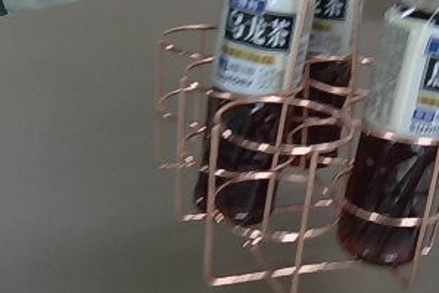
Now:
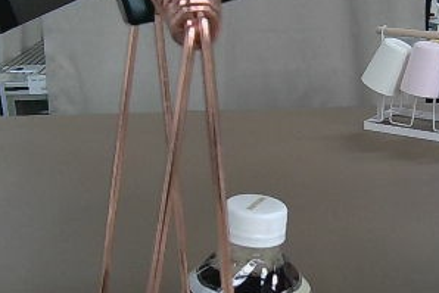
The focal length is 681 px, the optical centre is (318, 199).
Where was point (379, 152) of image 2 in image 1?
hidden
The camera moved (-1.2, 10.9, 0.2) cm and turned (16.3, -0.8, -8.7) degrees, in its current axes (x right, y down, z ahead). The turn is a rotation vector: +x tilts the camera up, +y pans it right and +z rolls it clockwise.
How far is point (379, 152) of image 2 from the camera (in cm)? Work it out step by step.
Match in image 1: hidden, so can't triangulate
Depth ≈ 111.9 cm
